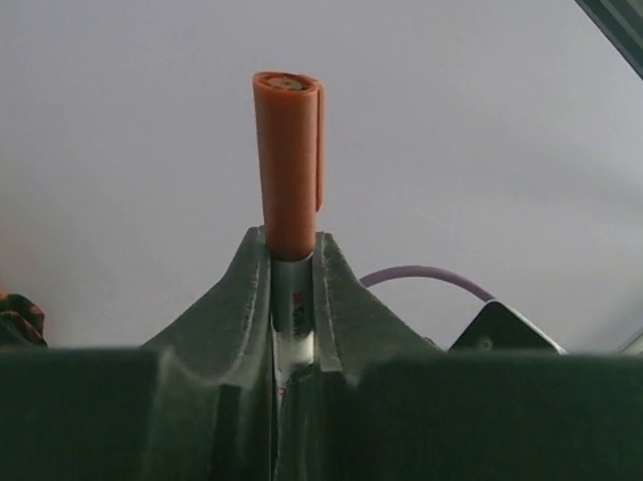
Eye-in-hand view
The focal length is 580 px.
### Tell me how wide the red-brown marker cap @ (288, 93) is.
12 millimetres

